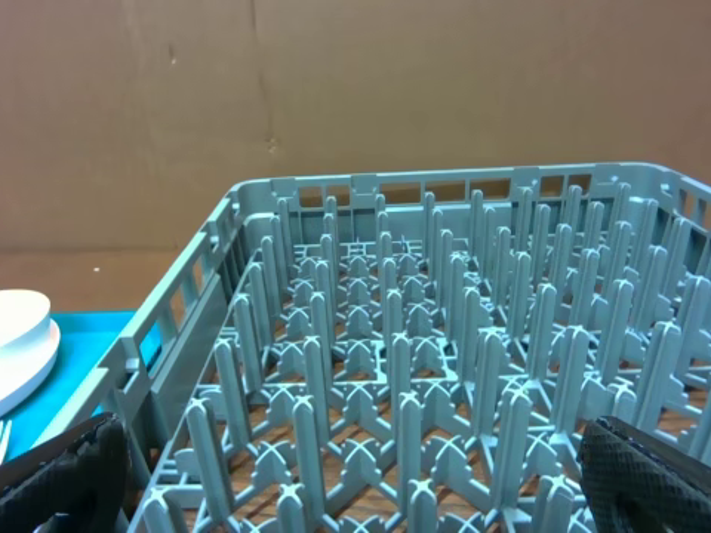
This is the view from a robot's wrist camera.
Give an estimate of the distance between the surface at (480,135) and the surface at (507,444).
around 41.3 centimetres
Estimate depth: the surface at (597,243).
around 53.5 centimetres
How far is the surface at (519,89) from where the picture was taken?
around 54.3 centimetres
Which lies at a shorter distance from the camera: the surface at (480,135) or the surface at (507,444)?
the surface at (507,444)
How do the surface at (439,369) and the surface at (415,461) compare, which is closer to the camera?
the surface at (415,461)
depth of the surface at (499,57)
around 52.8 centimetres
